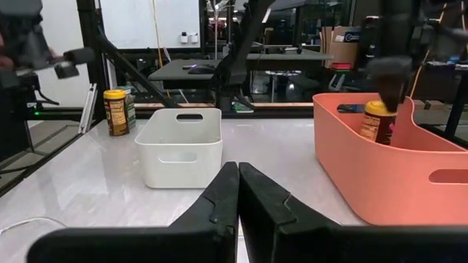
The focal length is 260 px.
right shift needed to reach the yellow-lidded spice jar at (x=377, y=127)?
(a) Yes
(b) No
(a) Yes

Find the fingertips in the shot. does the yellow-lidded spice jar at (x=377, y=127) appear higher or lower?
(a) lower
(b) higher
(b) higher

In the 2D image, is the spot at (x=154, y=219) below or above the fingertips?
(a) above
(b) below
(b) below

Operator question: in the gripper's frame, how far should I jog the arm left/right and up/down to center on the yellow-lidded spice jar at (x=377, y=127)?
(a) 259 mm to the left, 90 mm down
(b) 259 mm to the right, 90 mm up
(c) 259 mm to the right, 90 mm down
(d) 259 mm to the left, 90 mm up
(c) 259 mm to the right, 90 mm down

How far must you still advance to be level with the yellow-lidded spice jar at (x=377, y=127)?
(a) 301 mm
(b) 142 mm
(a) 301 mm

